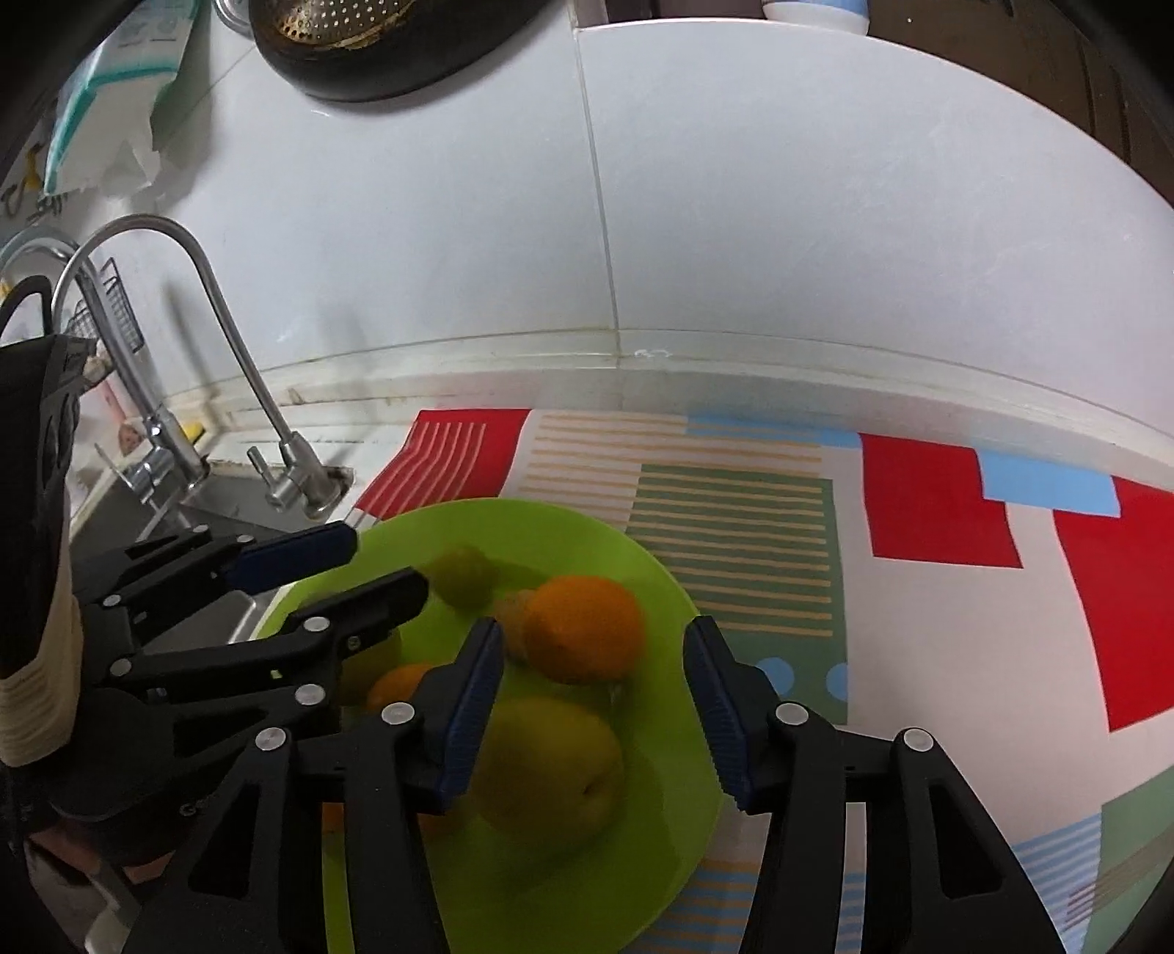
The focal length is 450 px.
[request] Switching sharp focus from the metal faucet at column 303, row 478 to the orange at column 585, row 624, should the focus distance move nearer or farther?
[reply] Nearer
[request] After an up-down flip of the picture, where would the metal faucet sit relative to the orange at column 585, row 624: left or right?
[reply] Left
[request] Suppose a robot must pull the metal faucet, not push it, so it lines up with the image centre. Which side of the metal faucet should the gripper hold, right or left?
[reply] Right
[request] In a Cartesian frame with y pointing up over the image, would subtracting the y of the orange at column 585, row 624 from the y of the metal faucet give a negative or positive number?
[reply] Positive
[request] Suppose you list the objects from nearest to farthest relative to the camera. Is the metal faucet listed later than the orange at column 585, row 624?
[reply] Yes
